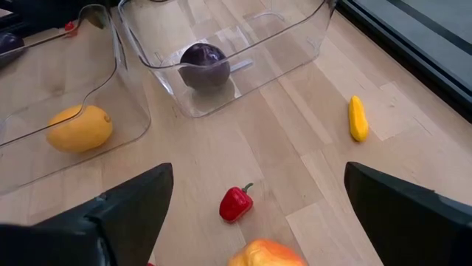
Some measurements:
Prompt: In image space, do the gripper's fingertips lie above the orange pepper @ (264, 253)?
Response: yes

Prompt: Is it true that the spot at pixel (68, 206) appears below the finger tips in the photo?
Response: yes

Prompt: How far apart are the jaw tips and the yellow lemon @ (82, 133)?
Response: 26.5 cm

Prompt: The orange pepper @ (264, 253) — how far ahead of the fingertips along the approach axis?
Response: 4.4 cm

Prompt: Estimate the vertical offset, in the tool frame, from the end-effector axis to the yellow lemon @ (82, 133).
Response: 4.5 cm down

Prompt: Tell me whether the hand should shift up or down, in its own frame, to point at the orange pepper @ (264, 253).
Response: down

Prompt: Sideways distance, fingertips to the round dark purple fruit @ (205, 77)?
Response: 4.6 cm left

